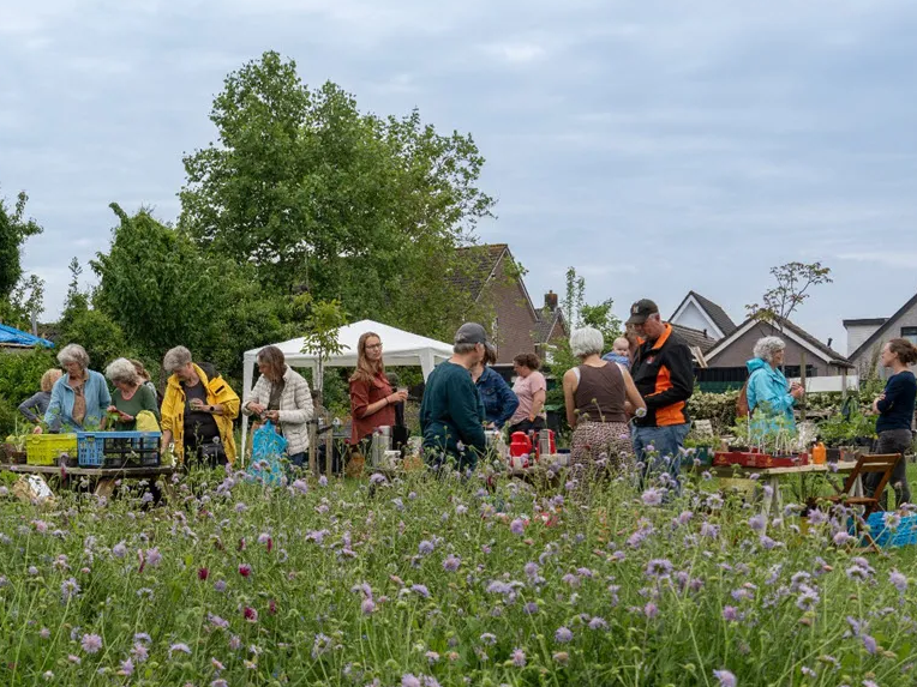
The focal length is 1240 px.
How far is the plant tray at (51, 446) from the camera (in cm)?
855.5
